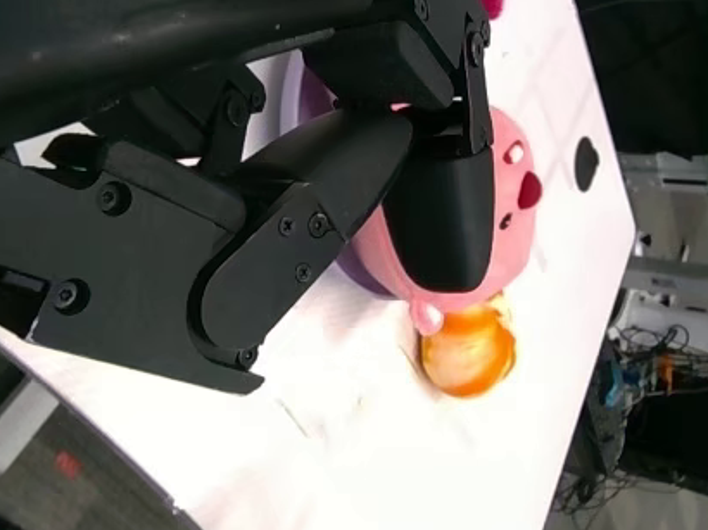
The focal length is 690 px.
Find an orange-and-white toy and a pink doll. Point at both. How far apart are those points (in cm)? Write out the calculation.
Orange-and-white toy: pixel (465, 354), depth ≈ 48.9 cm
Pink doll: pixel (517, 209), depth ≈ 37.3 cm
Gap across the image ≈ 10.8 cm
Depth gap = 48.9 - 37.3 = 11.6 cm
Total distance = sqrt(gap across the image^2 + depth gap^2) = sqrt(10.8^2 + 11.6^2) = 15.8 cm
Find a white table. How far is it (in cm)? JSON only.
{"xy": [346, 451], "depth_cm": 44.0}
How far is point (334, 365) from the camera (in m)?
0.43
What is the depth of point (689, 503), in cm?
386.0
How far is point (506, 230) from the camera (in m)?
0.37
